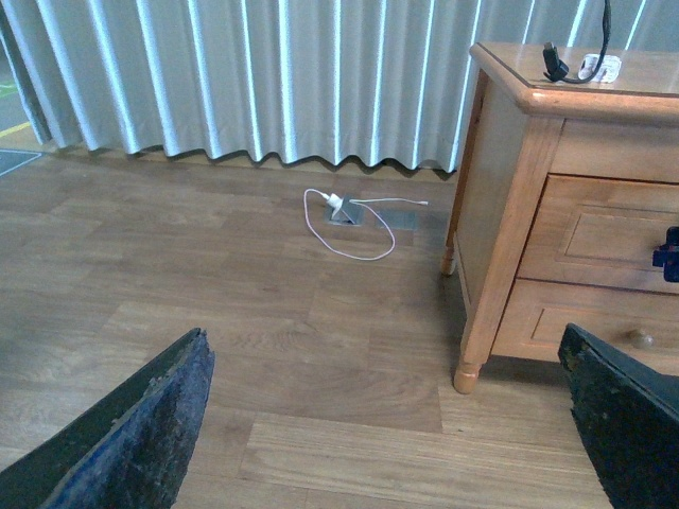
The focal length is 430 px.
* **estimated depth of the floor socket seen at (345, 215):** 126.7 centimetres.
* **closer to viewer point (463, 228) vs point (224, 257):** Point (463, 228).
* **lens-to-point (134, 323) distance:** 86.8 centimetres.
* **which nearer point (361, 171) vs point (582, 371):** Point (582, 371).
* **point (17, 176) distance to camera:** 138.8 centimetres.
